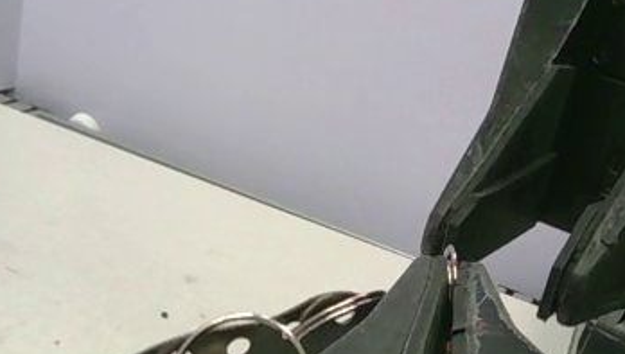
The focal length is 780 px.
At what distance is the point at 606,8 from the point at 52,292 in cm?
52.4

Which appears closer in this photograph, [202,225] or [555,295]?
[555,295]

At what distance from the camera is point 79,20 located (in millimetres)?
991

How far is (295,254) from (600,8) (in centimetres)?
57.4

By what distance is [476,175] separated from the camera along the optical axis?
0.585 ft

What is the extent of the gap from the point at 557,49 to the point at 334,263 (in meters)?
0.580

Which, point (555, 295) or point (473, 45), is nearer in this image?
point (555, 295)

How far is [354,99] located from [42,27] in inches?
16.05

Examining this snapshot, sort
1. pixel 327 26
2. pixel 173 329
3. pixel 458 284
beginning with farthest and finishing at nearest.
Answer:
1. pixel 327 26
2. pixel 173 329
3. pixel 458 284

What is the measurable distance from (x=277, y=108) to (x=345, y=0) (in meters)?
0.147

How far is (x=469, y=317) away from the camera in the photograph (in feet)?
0.358

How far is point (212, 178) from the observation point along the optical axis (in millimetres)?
962

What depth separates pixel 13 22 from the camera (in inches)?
40.33

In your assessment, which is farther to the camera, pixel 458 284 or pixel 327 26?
pixel 327 26

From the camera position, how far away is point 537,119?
0.195 m

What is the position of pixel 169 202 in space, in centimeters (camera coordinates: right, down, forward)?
(-13.6, 2.5, 82.0)

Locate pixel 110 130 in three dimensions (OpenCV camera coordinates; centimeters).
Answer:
(-23.5, -5.6, 101.1)

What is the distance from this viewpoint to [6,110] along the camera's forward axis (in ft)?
3.142

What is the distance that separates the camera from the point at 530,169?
0.198 m

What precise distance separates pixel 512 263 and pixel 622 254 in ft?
2.259

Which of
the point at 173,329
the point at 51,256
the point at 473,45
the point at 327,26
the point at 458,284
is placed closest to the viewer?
the point at 458,284

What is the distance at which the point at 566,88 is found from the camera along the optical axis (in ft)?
0.662

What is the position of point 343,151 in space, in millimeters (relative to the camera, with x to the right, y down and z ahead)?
(38, -28, 880)
